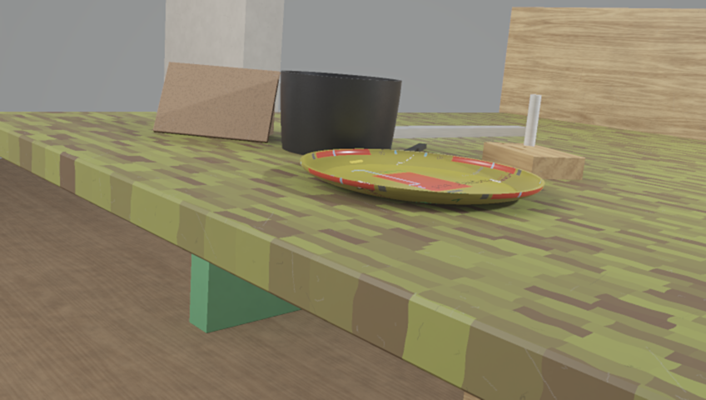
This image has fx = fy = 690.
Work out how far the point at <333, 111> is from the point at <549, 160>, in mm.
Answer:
196
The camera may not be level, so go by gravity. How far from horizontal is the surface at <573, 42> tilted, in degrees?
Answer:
90
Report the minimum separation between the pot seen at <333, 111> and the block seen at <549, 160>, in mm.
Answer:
89
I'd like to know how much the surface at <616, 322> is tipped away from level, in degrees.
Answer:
0
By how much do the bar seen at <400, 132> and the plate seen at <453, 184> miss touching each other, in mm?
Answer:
203
